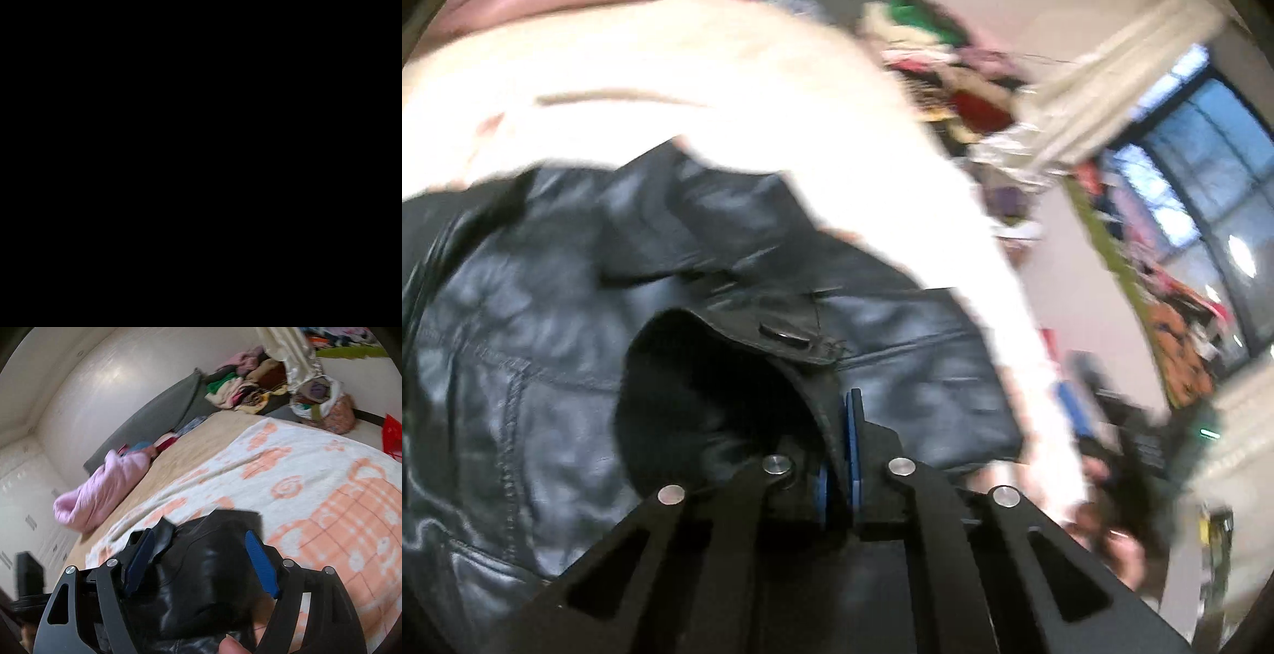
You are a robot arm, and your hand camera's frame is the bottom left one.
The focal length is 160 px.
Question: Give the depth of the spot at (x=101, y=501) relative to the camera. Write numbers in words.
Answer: Nine hundred twenty millimetres.

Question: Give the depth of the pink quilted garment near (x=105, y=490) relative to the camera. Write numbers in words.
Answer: Nine hundred twenty-four millimetres.

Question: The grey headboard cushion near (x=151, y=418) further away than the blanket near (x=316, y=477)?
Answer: Yes.

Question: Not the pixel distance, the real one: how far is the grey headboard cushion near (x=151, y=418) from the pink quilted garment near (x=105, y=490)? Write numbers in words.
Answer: One thousand two hundred nine millimetres.

